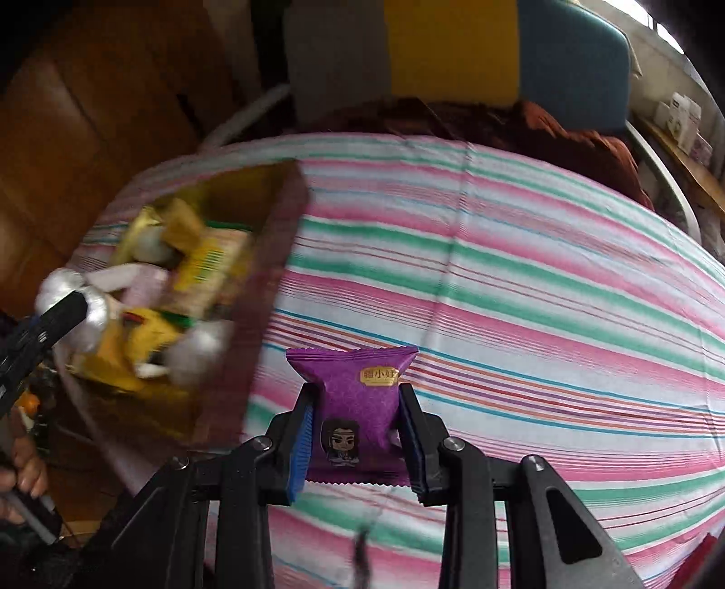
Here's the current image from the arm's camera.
**What's the z-distance of the yellow-green cracker pack @ (204, 267) from the camera? [cm]**
22.1 centimeters

**I'm wondering how far pixel (174, 168) is from the yellow-green cracker pack @ (204, 267). [cm]**
53.3 centimeters

**what depth is the purple snack packet @ (358, 390) at
[cm]**
10.3 centimeters

**Give me the range from the camera to the striped tablecloth @ (544, 281). [cm]**
20.6 centimeters

**What's the camera depth reading for the box @ (268, 272)? [cm]**
21.7 centimeters

**Which has the larger depth value, pixel (239, 370) or pixel (174, 168)?**
pixel (174, 168)

**The box @ (268, 272) to the purple snack packet @ (358, 390), how far? [cm]**
14.9 centimeters

**Could you figure out which of pixel (494, 472) and pixel (250, 272) is farther away?**
pixel (250, 272)

